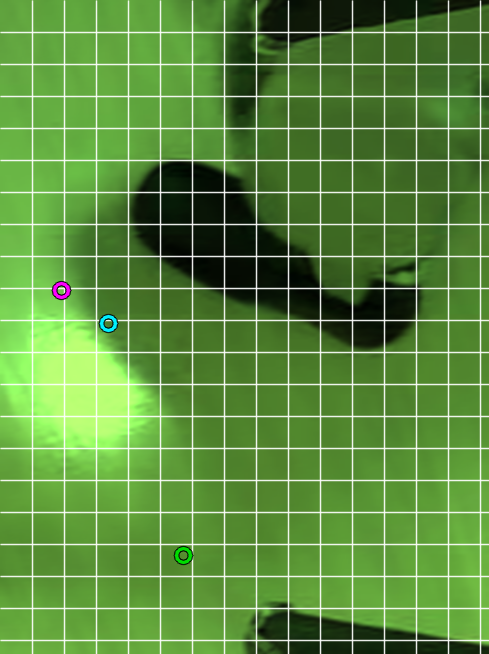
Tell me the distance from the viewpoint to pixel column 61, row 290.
58.9 cm

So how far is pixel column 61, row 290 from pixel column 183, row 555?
17.3 cm

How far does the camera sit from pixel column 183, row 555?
59.3 cm

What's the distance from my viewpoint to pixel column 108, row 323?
59.5 cm

